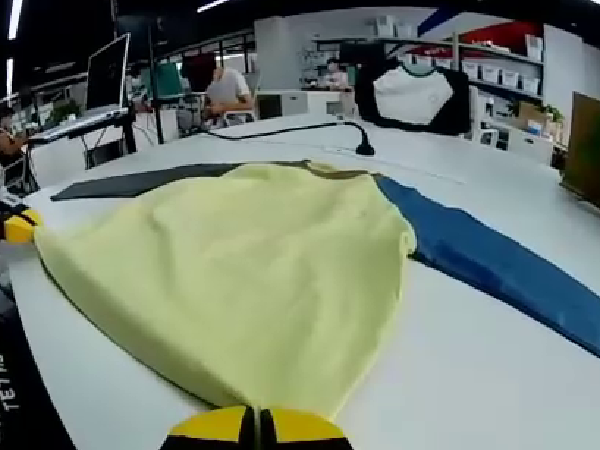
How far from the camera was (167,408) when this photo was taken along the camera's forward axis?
0.417 ft

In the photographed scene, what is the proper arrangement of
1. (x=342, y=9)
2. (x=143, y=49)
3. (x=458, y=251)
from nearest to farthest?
1. (x=458, y=251)
2. (x=143, y=49)
3. (x=342, y=9)

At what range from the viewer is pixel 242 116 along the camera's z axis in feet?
8.15

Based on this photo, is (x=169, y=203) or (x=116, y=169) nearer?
(x=169, y=203)

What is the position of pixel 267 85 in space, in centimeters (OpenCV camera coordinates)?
(-63.3, -316.7, 646.2)

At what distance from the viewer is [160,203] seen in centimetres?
32.4

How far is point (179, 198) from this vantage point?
1.087 ft

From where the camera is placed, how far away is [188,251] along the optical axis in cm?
24.7

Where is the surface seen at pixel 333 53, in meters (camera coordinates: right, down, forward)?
(0.759, -3.415, 5.444)

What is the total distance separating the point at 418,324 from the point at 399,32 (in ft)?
18.82

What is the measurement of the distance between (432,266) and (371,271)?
6.5 centimetres

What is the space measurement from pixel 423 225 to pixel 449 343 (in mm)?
159

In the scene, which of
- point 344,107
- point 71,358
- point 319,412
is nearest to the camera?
point 319,412

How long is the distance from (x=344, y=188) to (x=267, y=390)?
0.28 meters

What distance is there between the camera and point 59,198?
1.432 ft

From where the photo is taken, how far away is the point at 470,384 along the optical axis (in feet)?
0.47

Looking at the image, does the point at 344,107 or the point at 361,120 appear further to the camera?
the point at 344,107

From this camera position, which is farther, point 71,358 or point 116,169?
point 116,169

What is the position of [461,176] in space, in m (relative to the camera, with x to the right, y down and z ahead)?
(0.298, -0.096, 0.510)

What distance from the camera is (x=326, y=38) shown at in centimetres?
538.6

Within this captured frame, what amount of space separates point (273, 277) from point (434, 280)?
0.13 m

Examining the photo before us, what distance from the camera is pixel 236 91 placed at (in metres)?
2.36

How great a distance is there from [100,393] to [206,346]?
7.1 centimetres
